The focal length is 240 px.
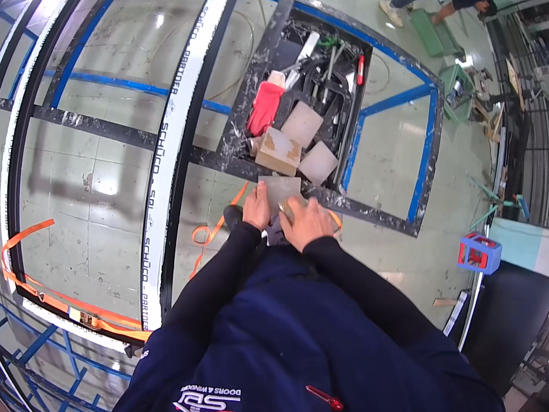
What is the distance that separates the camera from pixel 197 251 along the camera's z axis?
1.329 meters

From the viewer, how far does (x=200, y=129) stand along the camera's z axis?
4.078 feet

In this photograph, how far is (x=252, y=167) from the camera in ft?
1.831

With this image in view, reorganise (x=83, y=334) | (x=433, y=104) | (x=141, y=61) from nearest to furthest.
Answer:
(x=83, y=334) → (x=433, y=104) → (x=141, y=61)

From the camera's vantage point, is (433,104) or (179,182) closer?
(179,182)

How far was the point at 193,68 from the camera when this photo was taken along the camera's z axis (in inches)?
17.60

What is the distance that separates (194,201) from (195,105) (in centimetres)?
86.9

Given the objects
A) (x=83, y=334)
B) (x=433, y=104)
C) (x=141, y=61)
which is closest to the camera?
(x=83, y=334)

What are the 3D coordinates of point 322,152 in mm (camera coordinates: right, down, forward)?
(140, -154, 664)

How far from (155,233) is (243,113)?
348mm

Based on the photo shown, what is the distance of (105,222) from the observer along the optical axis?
1188mm

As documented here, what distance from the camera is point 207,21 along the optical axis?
434 mm

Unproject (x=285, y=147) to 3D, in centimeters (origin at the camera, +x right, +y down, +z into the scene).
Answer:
(2.9, -14.7, 58.1)

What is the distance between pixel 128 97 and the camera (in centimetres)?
112.2

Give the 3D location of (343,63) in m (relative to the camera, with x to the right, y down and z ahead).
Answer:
(0.229, -0.463, 0.646)

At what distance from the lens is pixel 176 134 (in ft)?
1.514

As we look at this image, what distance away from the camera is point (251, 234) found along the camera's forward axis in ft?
1.588

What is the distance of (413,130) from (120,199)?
2.106 metres

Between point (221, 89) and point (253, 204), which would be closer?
point (253, 204)

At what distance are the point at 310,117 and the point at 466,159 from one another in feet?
7.161

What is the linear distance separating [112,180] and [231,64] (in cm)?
100.3

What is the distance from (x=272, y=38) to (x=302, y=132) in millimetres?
285
